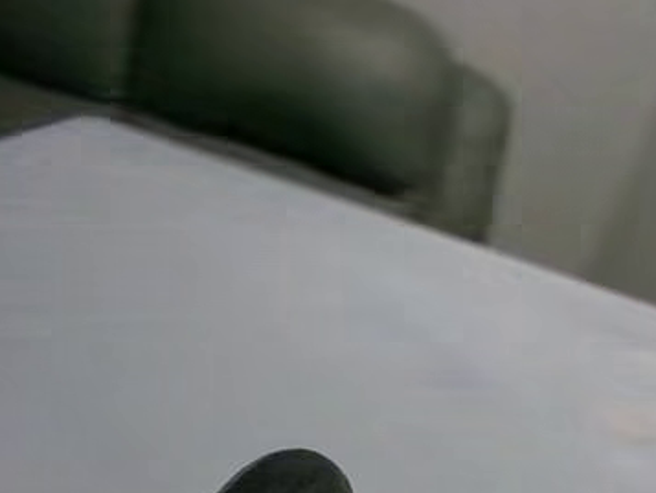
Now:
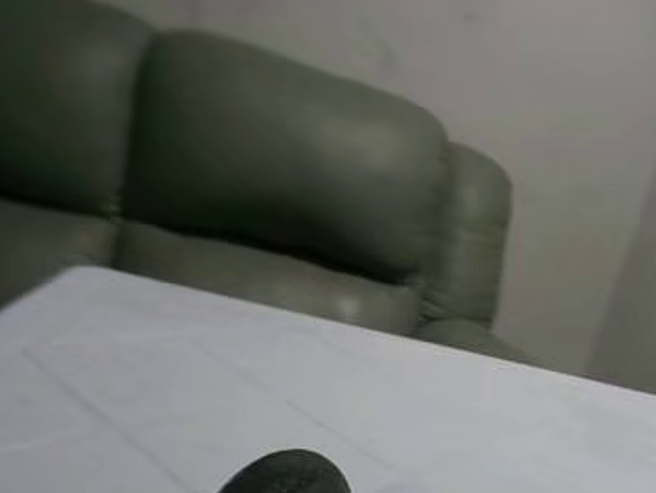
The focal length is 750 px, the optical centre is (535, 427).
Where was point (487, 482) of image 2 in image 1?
[457, 322]
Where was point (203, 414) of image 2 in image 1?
[201, 235]
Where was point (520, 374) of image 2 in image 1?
[501, 261]
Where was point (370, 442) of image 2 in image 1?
[352, 279]
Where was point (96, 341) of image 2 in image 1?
[105, 171]
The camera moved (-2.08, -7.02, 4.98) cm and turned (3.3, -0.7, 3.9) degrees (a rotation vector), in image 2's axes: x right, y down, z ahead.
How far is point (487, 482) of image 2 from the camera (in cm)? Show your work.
Match in image 1: (457, 322)
Lens distortion: small
With the camera's turn undone = (457, 322) rotated by (-3.3, 0.7, -3.9) degrees = (461, 371)
Disparity in y = 371 - 482 = -111 px
Pixels from centre = 371 - 427 = -56 px
Depth = (focal length × move down - pixels from centre × move ahead) / disparity = (750 × (-7.02) - (-56) × 4.98) / (-111) = (-5265 - (-278.88)) / (-111) = -4986.12 / (-111) = 44.9 cm
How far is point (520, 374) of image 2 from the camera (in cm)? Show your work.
Match in image 1: (501, 261)
Lens distortion: small
With the camera's turn undone = (501, 261) rotated by (-3.3, 0.7, -3.9) degrees = (501, 308)
Disparity in y = 308 - 374 = -66 px
Pixels from centre = 308 - 427 = -119 px
Depth = (focal length × move down - pixels from centre × move ahead) / disparity = (750 × (-7.02) - (-119) × 4.98) / (-66) = (-5265 - (-592.62)) / (-66) = -4672.38 / (-66) = 70.8 cm
